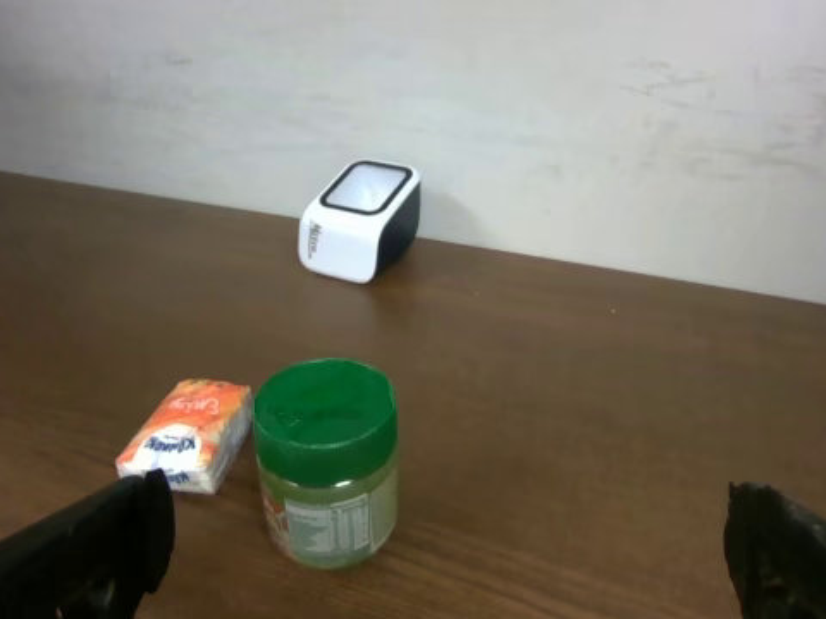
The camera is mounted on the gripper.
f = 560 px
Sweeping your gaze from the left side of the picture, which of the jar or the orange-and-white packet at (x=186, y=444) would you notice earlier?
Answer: the orange-and-white packet
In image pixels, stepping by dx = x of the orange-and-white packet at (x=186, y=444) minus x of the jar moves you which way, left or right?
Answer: left
